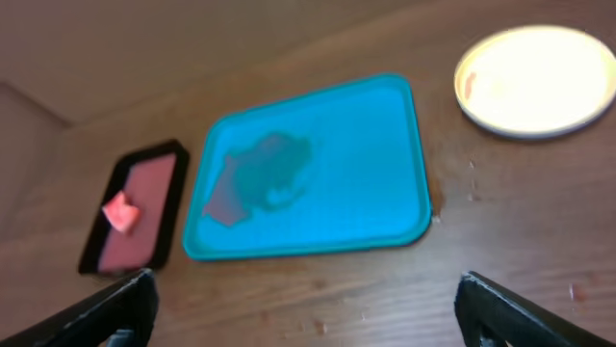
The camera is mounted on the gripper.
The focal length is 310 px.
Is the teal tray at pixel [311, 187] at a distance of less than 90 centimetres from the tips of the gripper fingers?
yes
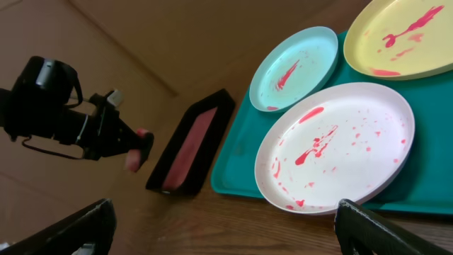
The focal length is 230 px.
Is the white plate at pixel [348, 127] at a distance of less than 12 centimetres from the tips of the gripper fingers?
no
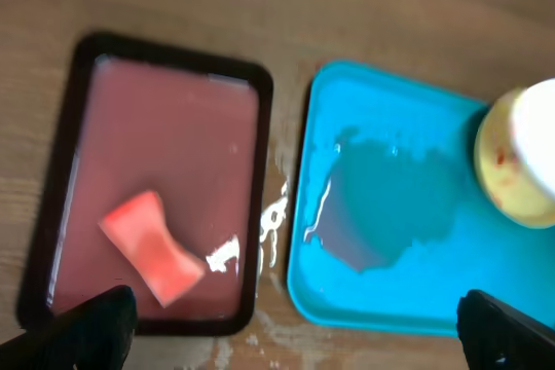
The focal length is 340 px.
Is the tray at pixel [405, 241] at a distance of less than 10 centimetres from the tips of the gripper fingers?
no
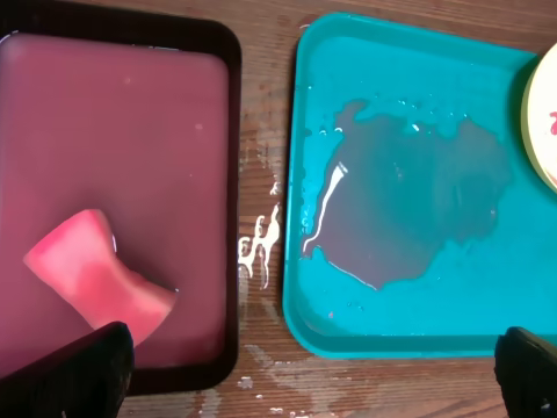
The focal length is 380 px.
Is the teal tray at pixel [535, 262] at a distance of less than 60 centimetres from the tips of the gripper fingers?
yes
